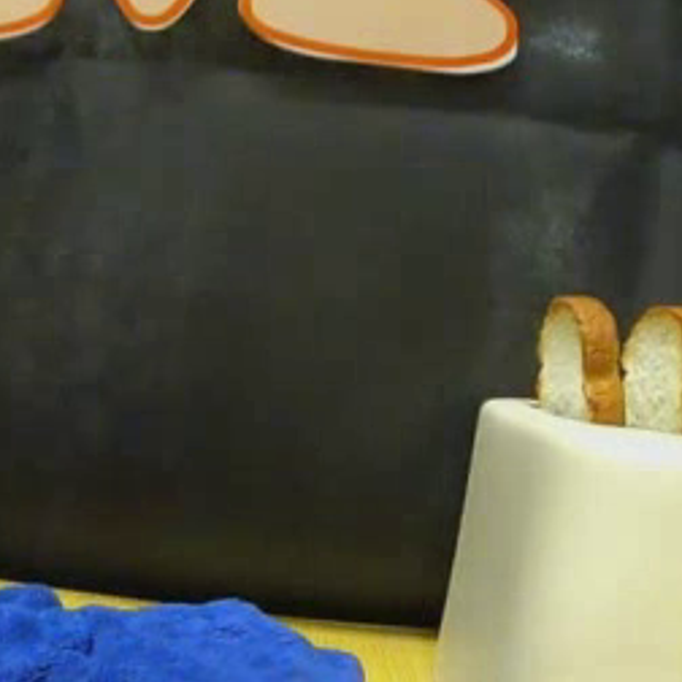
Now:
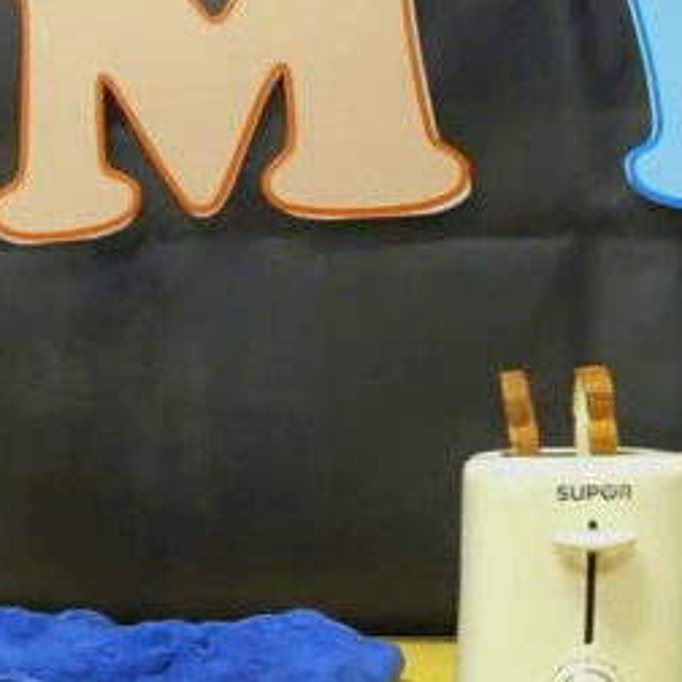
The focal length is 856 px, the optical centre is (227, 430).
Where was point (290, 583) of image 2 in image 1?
[205, 540]
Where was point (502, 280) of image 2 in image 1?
[539, 174]
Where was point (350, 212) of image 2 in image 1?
[352, 53]
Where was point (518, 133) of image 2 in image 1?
[582, 4]
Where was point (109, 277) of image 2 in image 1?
[1, 98]
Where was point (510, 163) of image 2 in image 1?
[567, 36]
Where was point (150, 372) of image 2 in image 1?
[37, 239]
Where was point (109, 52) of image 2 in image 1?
out of view
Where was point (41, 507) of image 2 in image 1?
out of view
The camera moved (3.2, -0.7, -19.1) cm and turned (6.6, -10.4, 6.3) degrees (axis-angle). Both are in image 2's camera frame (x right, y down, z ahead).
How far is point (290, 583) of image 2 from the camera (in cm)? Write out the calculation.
Match in image 1: (205, 540)
Lens distortion: too large to triangulate
Depth by eye ≈ 68.2 cm
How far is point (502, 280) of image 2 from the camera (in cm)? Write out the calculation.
Match in image 1: (539, 174)
Lens distortion: too large to triangulate
Depth by eye ≈ 61.2 cm
